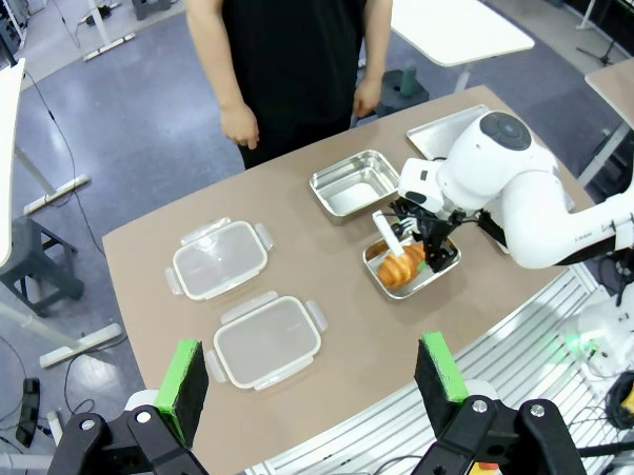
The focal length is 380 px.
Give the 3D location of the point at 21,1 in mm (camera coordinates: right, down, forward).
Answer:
(-3872, -3128, 3194)

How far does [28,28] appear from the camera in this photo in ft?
10.447

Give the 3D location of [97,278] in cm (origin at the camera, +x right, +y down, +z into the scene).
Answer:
(-112.2, 20.9, 172.8)

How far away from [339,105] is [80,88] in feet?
8.381

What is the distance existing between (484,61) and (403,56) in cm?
69.7

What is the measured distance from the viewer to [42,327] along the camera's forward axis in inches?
48.42

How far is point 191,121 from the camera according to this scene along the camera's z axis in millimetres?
2228

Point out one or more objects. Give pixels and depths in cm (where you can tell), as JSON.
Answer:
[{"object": "bread", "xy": [401, 268]}, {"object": "container", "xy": [409, 288], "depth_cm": 76.2}]

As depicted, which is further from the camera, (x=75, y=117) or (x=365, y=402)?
(x=75, y=117)

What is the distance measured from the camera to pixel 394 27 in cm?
125.2

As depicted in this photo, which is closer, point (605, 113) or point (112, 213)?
point (112, 213)

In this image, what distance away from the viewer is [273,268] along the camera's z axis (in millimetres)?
781

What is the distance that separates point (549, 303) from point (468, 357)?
0.953ft

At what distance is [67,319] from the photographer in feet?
5.310

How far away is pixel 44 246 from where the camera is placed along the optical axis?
5.200 ft

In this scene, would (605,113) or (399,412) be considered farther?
(605,113)

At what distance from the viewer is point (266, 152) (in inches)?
40.94

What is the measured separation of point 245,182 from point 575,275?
3.096ft
